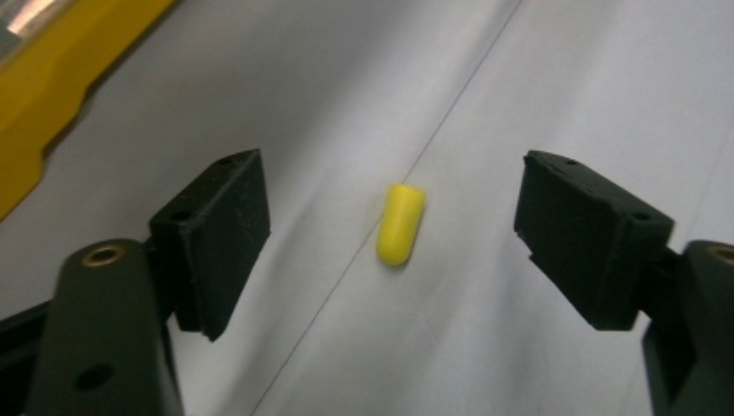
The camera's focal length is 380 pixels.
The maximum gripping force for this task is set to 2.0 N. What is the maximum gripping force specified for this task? 2.0 N
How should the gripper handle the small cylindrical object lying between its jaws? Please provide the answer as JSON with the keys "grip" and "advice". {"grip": "gentle", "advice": "Close the jaws slowly on opposite sides of the object and avoid crushing it."}
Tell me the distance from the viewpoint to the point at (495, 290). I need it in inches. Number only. 4.8
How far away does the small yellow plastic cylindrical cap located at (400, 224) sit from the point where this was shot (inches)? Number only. 4.6
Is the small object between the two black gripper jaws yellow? Yes, the small object between the jaws is yellow.
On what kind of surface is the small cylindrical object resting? A pale, flat surface
